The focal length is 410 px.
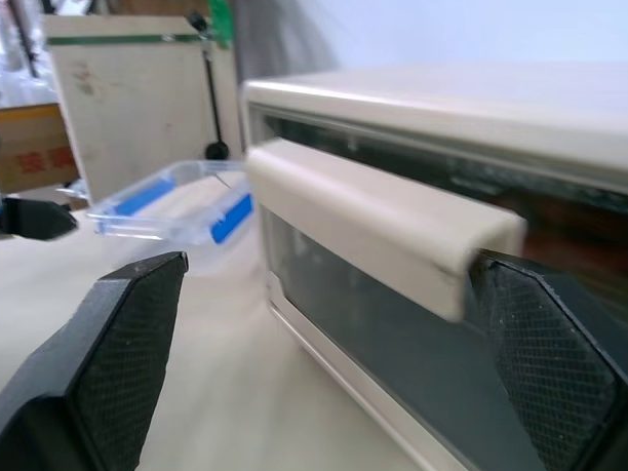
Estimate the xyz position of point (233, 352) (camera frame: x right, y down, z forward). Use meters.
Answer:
(-0.063, 0.092, 0.316)

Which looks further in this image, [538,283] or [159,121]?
[159,121]

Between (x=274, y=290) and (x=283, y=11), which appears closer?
(x=274, y=290)

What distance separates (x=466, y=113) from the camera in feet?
0.435

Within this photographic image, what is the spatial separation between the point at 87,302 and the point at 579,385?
0.082m

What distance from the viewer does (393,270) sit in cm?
12.3

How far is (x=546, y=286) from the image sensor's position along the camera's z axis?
0.073 metres

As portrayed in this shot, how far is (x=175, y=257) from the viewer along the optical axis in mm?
97

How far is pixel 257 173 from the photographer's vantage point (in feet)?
0.632

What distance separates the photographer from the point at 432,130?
5.78 inches

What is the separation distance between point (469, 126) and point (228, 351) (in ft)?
0.829

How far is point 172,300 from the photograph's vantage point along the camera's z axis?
93mm

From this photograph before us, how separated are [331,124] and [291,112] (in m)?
0.032

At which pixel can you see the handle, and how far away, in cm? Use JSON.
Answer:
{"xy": [365, 222], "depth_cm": 12.7}

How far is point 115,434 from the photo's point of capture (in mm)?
64

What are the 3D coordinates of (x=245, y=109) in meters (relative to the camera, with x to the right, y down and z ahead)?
(-0.044, -0.082, 0.261)

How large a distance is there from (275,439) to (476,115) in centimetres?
21.3

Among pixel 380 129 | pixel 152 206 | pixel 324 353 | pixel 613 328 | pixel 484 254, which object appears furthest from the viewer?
pixel 152 206
